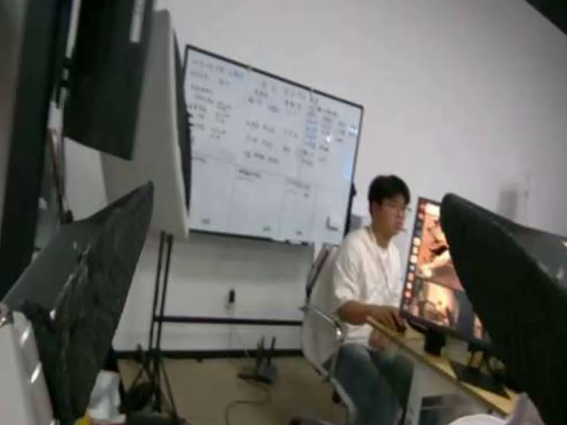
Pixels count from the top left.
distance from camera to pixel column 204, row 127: 2.6 m.
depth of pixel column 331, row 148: 3.2 m.
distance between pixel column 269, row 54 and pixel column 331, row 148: 0.8 m.
